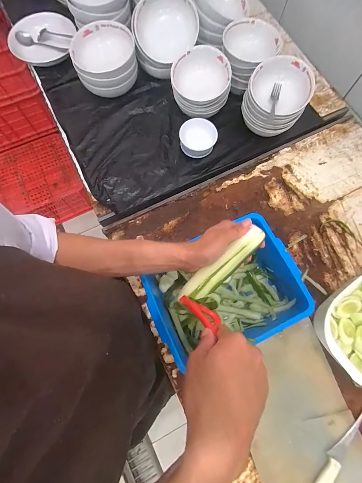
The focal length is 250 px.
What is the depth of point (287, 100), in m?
0.583
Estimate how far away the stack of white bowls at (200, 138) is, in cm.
66.6
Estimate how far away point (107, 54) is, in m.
0.647
